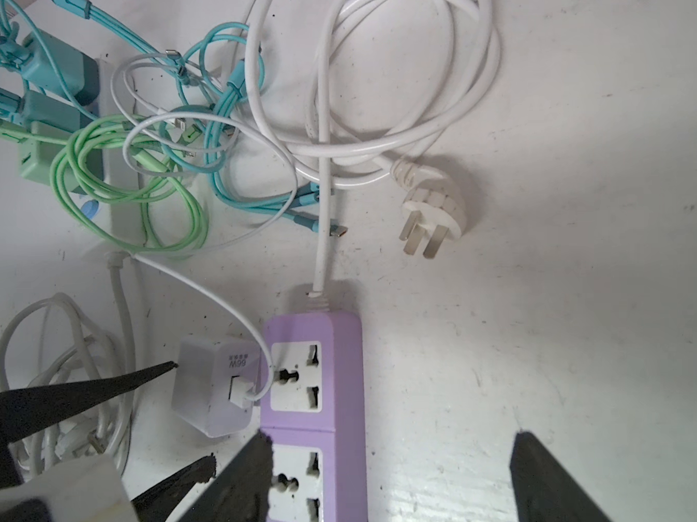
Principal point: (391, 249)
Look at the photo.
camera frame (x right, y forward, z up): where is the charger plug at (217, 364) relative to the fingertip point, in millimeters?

-101, 108, -12

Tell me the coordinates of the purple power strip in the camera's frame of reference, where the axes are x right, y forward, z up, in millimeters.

-31, 174, -84

